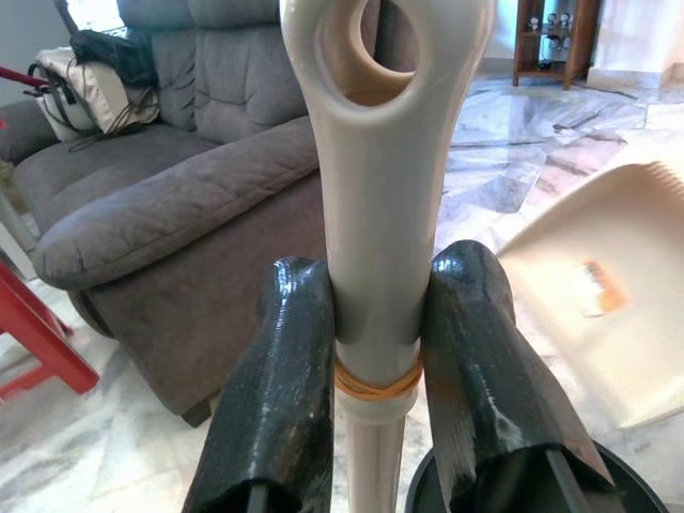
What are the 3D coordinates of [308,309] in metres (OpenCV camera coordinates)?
(-0.006, 0.010, 0.076)

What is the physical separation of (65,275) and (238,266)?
28.2cm

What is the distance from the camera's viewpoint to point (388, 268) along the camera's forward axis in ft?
0.262

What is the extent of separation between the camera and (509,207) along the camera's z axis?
4.805ft

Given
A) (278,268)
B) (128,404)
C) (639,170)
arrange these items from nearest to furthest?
1. (278,268)
2. (639,170)
3. (128,404)

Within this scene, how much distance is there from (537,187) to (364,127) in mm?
1634

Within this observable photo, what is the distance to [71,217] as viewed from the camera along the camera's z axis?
29.53 inches

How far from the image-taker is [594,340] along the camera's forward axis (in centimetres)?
45.2

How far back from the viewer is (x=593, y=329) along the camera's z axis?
1.497 ft

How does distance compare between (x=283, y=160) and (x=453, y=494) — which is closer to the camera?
(x=453, y=494)

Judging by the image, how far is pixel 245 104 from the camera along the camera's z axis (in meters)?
1.084

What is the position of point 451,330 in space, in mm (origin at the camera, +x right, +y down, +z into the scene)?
(18, 13, 74)

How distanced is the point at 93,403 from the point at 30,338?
0.729 ft

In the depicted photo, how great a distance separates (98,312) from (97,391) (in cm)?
50.6

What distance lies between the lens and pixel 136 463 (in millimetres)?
938

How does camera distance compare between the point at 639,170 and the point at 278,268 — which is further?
the point at 639,170

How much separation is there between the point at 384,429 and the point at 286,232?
777mm

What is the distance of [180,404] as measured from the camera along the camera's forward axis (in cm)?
88.6

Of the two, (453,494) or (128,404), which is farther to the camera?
(128,404)

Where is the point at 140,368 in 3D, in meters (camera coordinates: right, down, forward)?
(-0.377, 0.217, 0.815)

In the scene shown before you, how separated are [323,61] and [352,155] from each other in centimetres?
1.4

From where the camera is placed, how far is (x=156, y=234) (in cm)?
71.9

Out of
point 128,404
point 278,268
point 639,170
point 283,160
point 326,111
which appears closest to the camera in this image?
point 326,111
